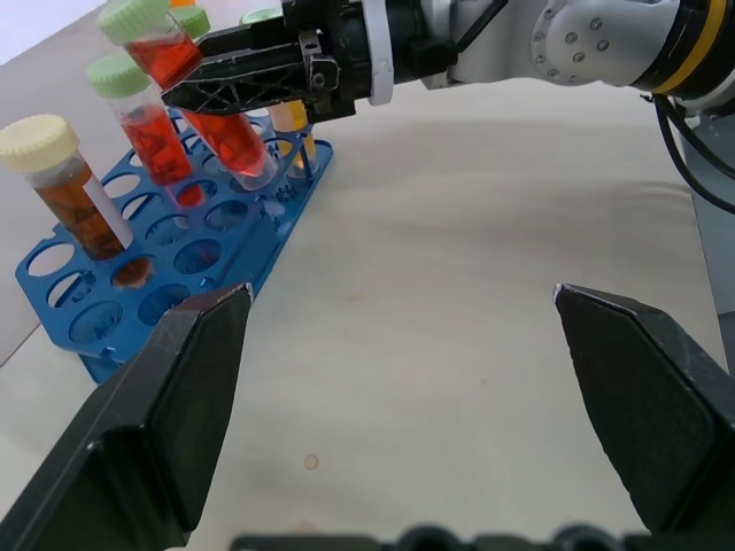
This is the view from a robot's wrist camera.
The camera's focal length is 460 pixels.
Q1. Checking: how far is the point at (446, 251) from my camera right now?
A) 30 cm
B) 55 cm
A1. A) 30 cm

Q2. Checking: how far is the point at (666, 184) from my camera right now?
A) 65 cm
B) 138 cm
C) 31 cm
D) 15 cm
A2. C) 31 cm

Q3. Checking: how far is the point at (368, 331) from my camera right now?
A) 38 cm
B) 27 cm
C) 19 cm
A3. B) 27 cm

Q4. Checking: how far is the point at (651, 374) from my camera right now?
A) 7 cm
B) 10 cm
A4. A) 7 cm

Q5. Checking: how far is the point at (392, 16) from my camera right now?
A) 37 cm
B) 13 cm
C) 22 cm
A5. C) 22 cm

